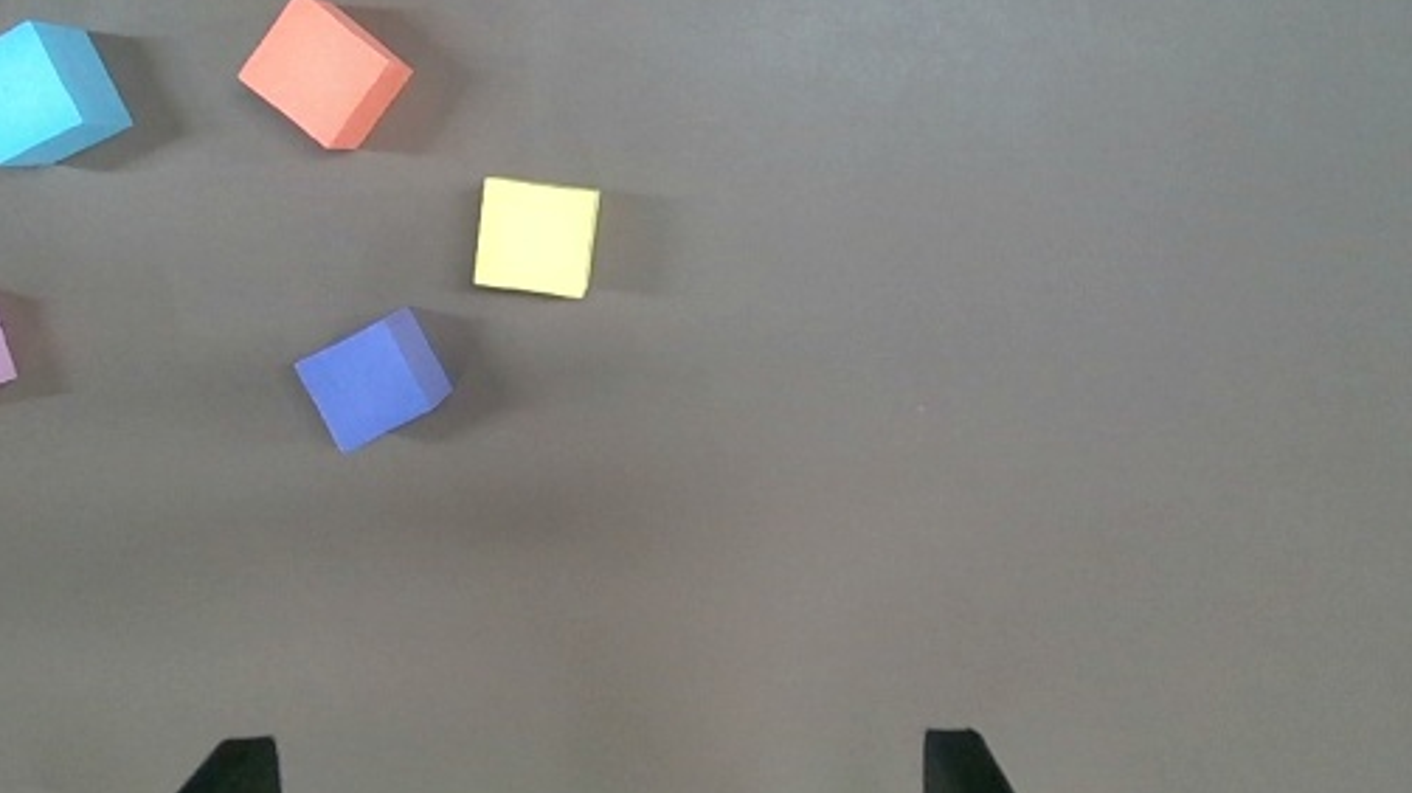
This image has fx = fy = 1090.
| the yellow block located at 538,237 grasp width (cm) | 6 |
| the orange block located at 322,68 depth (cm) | 59 |
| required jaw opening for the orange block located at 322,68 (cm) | 8 |
